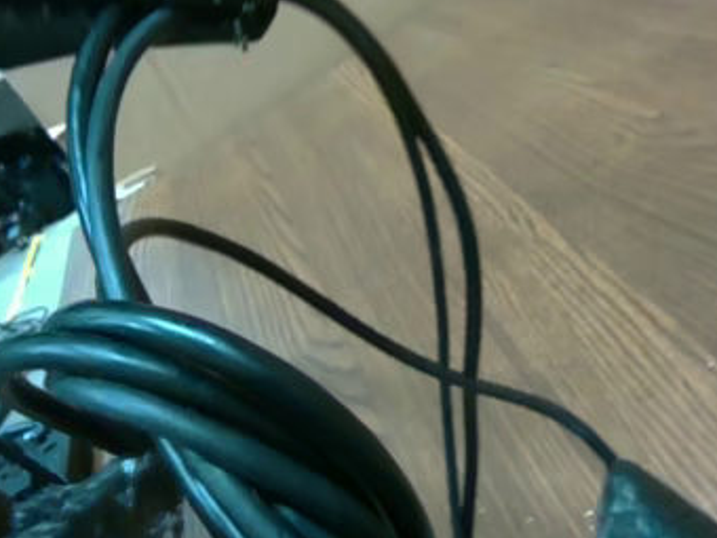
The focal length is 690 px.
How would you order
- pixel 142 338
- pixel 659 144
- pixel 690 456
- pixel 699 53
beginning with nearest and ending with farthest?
pixel 142 338
pixel 690 456
pixel 659 144
pixel 699 53

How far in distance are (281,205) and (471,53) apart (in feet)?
0.866

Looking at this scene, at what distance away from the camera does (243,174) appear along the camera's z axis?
2.489 ft

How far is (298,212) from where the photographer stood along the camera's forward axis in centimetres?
63.3

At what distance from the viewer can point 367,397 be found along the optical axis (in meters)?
0.422

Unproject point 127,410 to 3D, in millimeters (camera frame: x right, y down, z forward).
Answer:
(-30, 18, 91)

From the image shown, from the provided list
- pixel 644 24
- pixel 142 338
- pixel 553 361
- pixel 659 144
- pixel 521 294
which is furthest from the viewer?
pixel 644 24

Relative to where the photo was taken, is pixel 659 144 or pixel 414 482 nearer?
pixel 414 482

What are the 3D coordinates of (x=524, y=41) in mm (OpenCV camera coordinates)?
(169, -232, 681)

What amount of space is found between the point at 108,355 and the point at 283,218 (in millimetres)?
551

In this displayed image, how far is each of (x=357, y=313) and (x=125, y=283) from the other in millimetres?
384

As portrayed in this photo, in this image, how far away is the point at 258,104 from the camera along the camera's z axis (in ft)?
2.878

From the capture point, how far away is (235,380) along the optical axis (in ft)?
0.295

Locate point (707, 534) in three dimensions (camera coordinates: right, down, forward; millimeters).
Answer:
(36, 27, 70)

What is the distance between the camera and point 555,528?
12.09 inches

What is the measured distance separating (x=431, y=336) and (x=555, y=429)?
11.2 centimetres

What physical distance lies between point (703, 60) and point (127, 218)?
629 millimetres

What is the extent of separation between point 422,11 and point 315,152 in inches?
12.00

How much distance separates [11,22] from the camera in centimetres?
12.3

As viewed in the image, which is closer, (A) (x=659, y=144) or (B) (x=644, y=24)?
(A) (x=659, y=144)

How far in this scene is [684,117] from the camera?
473 mm

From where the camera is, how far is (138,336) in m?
0.092

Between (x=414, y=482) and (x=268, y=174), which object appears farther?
(x=268, y=174)
